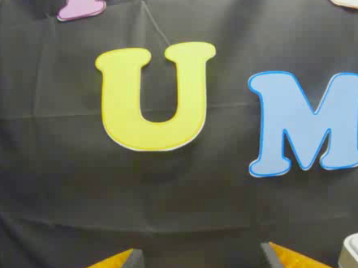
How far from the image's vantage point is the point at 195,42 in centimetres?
61.9

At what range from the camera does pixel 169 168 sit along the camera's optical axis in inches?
24.50

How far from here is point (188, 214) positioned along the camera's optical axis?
0.614m

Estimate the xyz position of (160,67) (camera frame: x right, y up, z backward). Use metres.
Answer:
(-0.046, 0.190, -0.631)

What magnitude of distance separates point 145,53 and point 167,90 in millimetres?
126

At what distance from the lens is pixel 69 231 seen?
63.9 cm

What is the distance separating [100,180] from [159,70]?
349 millimetres

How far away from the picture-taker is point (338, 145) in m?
0.551

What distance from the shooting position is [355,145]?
1.783 ft

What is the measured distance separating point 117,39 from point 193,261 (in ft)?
2.318

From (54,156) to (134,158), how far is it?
0.754 ft

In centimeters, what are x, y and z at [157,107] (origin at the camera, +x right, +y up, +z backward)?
(-5.2, 7.4, -62.7)

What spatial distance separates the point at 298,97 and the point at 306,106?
0.032 meters

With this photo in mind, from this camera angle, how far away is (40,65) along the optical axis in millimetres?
665

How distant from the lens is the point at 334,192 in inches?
22.20

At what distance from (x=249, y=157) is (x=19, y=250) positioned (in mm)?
798

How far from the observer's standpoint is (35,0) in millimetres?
683

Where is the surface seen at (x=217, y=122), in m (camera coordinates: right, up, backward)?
(0.093, 0.033, -0.612)
